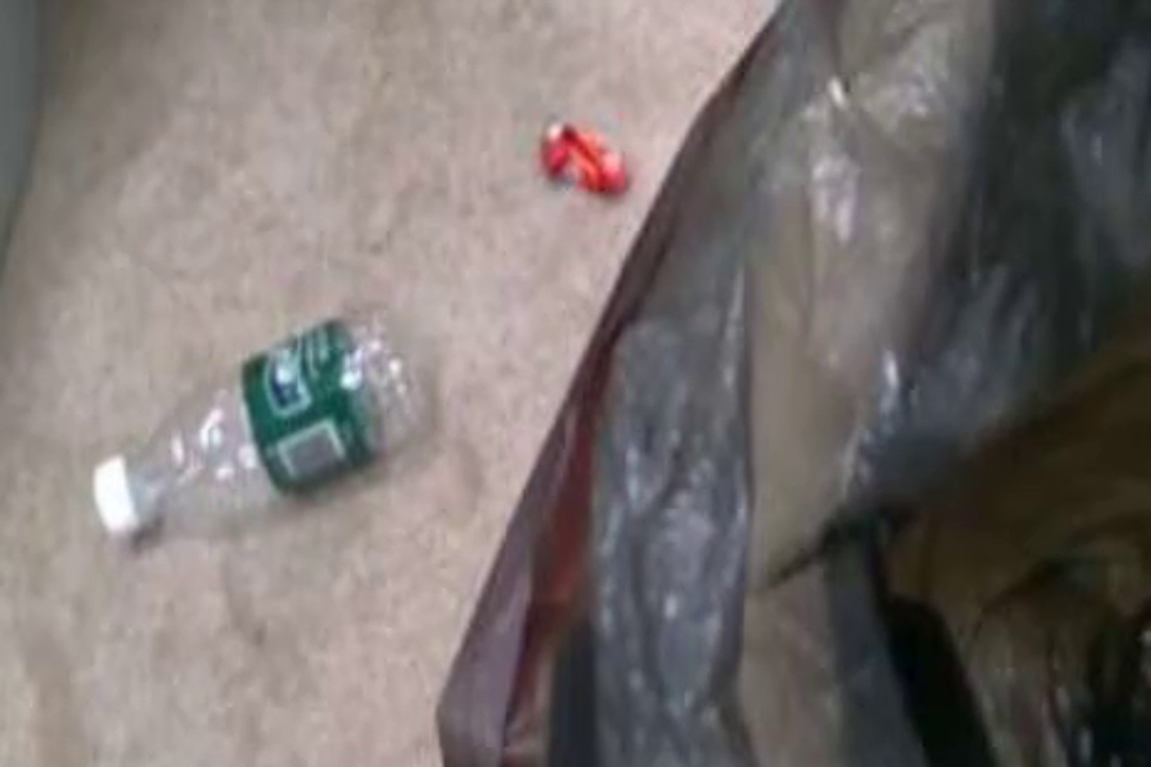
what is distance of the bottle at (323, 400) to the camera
Somewhere near 686 mm.
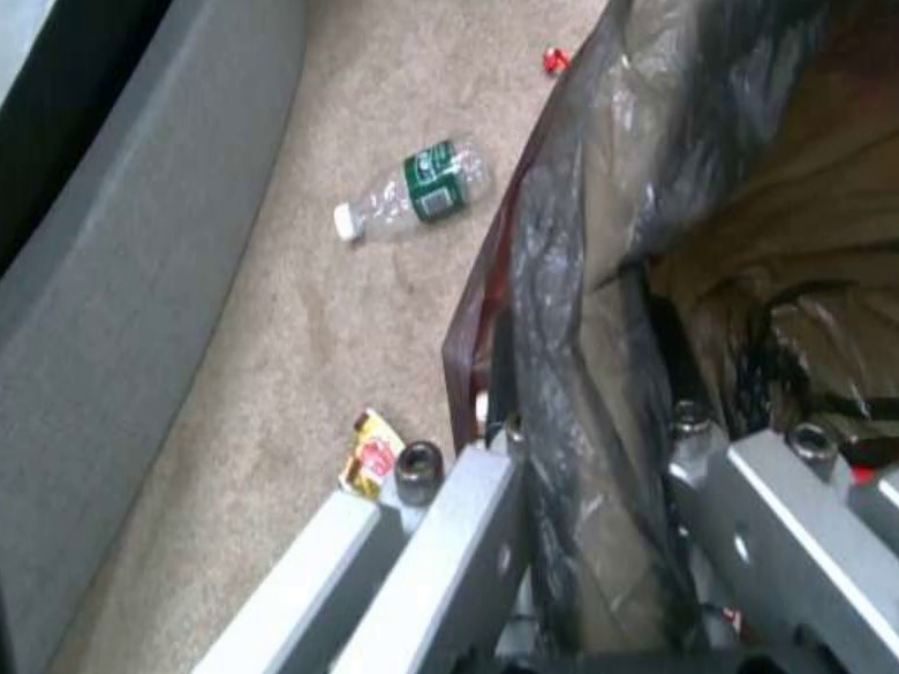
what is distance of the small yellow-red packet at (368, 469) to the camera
Somewhere near 547 mm.
